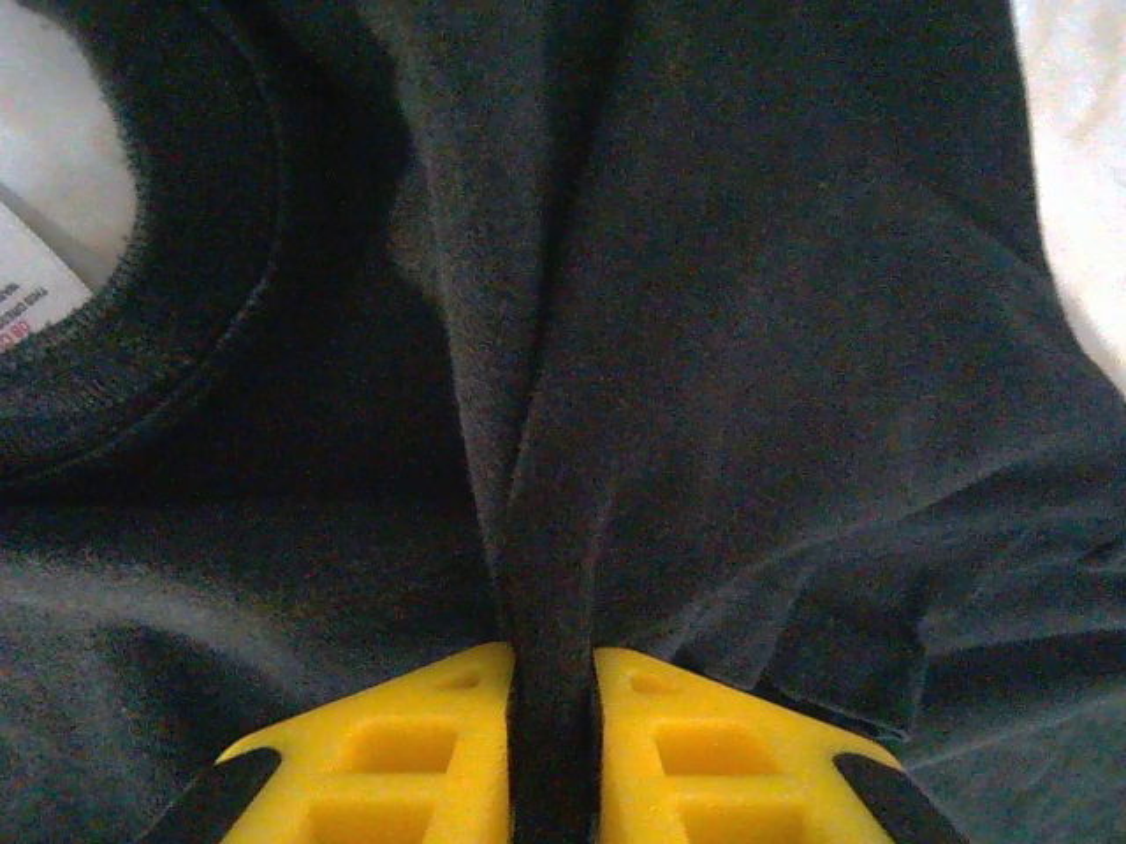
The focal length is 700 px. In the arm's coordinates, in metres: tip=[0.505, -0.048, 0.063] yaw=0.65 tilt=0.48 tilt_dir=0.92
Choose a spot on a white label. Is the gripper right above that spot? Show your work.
White label: at (41, 291)
Going straight down, the gripper lands at: (480, 578)
Error right in the image ≈ -0.055 m
Error up in the image ≈ 0.050 m
Image right, in the arm's axes = (cos(yaw), sin(yaw)) = (cos(0.65), sin(0.65)) = (0.796, 0.605)
Image up, in the arm's axes = (-sin(yaw), cos(yaw)) = (-0.605, 0.796)
Move = error right * image right + error up * image up = -0.055 * (0.796, 0.605) + 0.050 * (-0.605, 0.796) = (-0.074, 0.007) m
Goal = tip + move = (0.505, -0.048) + (-0.074, 0.007) = (0.431, -0.041) m
Distance to move = sqrt((-0.074)^2 + 0.007^2) = 0.074 m
Lined up (within 0.02 m)? 0.074 >= 0.02, so no
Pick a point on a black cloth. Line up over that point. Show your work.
Black cloth: at (792, 429)
Going straight down, the gripper lands at: (480, 578)
Error right in the image ≈ 0.074 m
Error up in the image ≈ 0.014 m
Image right, in the arm's axes = (cos(yaw), sin(yaw)) = (cos(0.65), sin(0.65)) = (0.796, 0.605)
Image up, in the arm's axes = (-sin(yaw), cos(yaw)) = (-0.605, 0.796)
Move = error right * image right + error up * image up = 0.074 * (0.796, 0.605) + 0.014 * (-0.605, 0.796) = (0.050, 0.056) m
Goal = tip + move = (0.505, -0.048) + (0.050, 0.056) = (0.555, 0.008) m
Distance to move = sqrt(0.050^2 + 0.056^2) = 0.075 m
Lined up already (within 0.02 m)? 0.075 >= 0.02, so no
